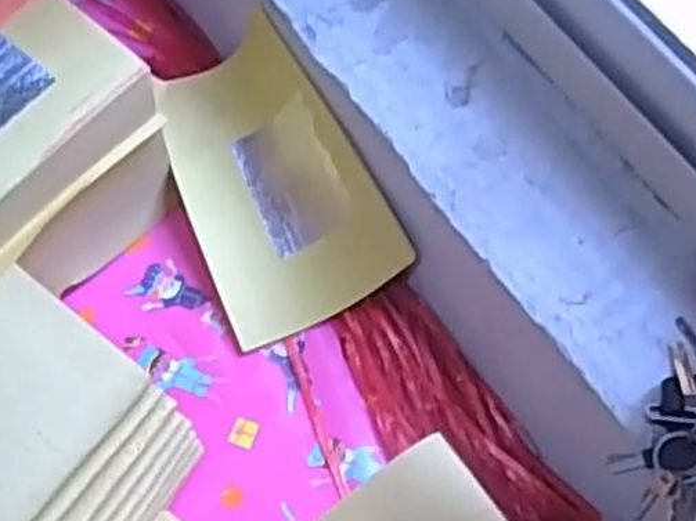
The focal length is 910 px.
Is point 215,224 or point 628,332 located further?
point 215,224

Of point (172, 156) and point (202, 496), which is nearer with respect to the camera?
point (202, 496)

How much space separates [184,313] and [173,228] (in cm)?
6.9

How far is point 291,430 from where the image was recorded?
26.18 inches

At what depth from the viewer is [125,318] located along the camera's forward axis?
0.693 m

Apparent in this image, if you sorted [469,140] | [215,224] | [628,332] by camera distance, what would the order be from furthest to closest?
[215,224]
[469,140]
[628,332]

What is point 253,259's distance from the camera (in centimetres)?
70.8

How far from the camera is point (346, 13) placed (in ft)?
2.218

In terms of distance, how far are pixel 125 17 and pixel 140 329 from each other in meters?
0.298

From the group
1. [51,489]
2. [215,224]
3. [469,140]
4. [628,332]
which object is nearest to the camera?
[51,489]

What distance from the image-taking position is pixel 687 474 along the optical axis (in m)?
0.532

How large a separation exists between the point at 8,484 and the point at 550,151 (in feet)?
1.345

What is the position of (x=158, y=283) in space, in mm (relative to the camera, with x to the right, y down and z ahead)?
(-151, 19, 709)

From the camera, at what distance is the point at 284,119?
722 millimetres

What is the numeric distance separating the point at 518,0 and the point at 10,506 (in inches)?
17.93

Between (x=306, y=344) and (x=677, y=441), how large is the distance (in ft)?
0.936

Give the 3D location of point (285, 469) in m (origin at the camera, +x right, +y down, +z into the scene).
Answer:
(-0.046, 0.154, 0.654)

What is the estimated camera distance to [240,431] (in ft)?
2.169

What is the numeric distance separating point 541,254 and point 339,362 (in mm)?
183

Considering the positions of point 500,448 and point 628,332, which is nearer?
point 628,332

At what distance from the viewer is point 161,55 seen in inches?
30.58

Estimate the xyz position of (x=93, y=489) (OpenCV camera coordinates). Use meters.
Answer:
(-0.158, 0.142, 0.538)

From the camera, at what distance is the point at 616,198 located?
0.623 meters
